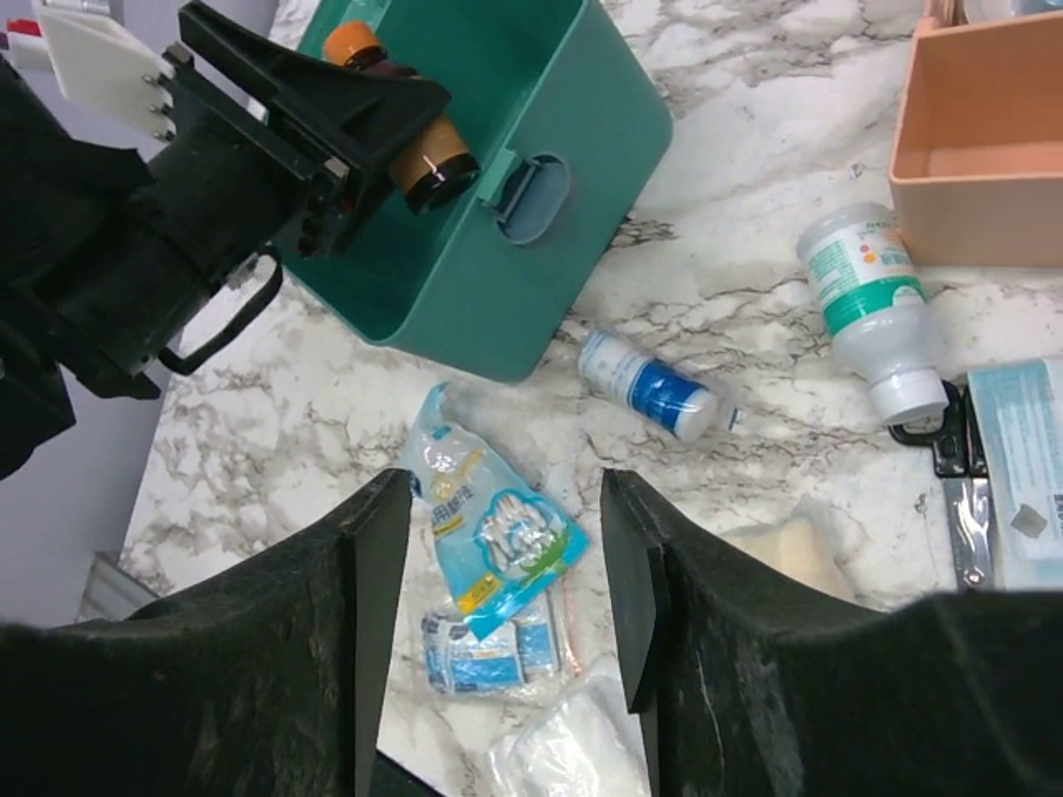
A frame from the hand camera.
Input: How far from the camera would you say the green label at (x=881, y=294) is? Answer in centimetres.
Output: 28.7
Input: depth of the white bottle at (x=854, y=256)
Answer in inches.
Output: 11.6
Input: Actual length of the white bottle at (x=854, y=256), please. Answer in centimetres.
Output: 10.2
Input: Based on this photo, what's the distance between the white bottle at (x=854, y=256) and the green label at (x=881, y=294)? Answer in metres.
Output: 0.022
